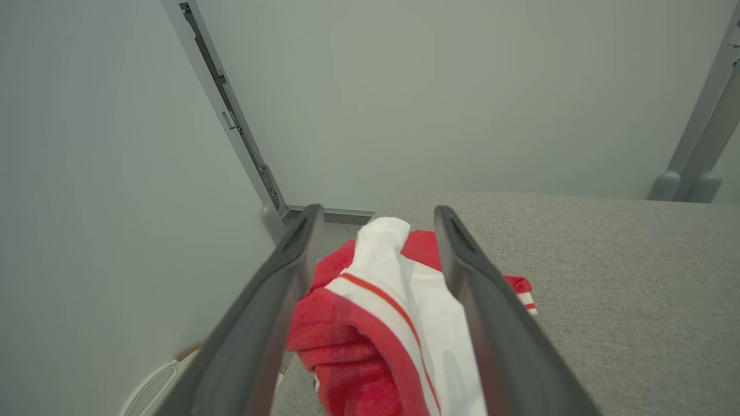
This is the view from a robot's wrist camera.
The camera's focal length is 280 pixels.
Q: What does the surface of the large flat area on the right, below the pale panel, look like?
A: It is grey with a fine, speckled texture like woven fabric.
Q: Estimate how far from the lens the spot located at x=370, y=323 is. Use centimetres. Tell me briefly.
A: The depth of the spot located at x=370, y=323 is 11.7 cm.
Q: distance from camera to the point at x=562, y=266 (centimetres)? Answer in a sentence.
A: The estimated depth of the point at x=562, y=266 from the camera is 25.2 cm.
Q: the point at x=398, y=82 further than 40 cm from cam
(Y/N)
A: Y
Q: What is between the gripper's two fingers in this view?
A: A crumpled red and white cloth is between the fingers, though it isn't clear whether they are gripping it.
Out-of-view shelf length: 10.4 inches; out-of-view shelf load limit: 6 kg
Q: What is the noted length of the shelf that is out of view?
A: The shelf's noted length is 10.4 inches.
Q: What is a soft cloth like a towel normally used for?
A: Drying or wiping things
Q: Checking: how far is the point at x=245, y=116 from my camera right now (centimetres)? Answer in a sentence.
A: Along the camera's viewing axis, the point at x=245, y=116 is 76.2 cm out.
